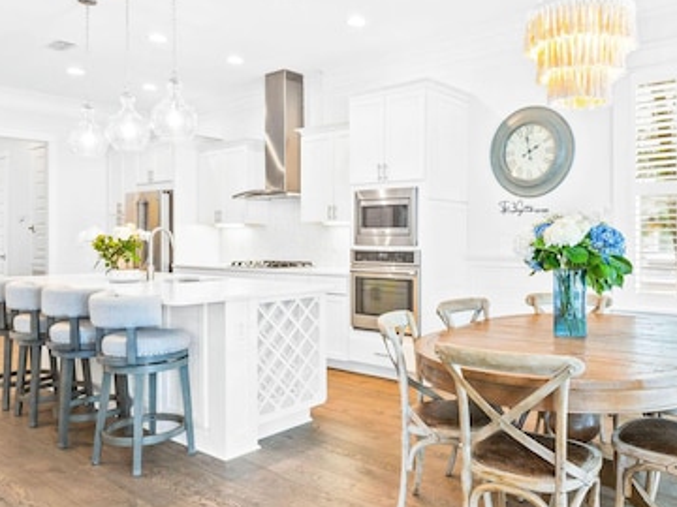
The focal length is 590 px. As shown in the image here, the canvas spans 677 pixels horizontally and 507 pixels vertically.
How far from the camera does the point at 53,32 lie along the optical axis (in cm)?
548

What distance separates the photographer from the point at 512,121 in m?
4.69

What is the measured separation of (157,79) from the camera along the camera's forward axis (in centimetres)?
680

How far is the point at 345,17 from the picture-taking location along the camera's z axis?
15.6ft

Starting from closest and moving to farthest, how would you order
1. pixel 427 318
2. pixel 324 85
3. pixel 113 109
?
pixel 427 318 → pixel 324 85 → pixel 113 109

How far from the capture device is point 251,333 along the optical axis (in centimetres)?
340

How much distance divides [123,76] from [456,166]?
394 cm

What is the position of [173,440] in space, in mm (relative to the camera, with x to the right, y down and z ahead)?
(-951, 1105, 3609)

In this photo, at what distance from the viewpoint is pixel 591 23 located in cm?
233

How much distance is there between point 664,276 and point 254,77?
4735mm

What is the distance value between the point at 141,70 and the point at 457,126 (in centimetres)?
350

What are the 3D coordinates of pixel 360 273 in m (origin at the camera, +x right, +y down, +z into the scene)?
(0.21, 0.17, 5.16)

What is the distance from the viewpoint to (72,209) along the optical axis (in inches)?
334

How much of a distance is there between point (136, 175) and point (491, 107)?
523 centimetres

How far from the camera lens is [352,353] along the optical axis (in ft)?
17.1

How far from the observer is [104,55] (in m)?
6.03

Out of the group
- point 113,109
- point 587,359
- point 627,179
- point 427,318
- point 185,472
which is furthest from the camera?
point 113,109

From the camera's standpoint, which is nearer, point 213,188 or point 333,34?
point 333,34

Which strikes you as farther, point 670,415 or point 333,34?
point 333,34

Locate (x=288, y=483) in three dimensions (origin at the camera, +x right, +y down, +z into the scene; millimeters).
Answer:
(-233, 1136, 2942)

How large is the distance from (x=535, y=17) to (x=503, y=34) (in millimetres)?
2354

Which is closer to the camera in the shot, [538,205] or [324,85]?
[538,205]

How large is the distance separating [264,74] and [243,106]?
0.90 meters
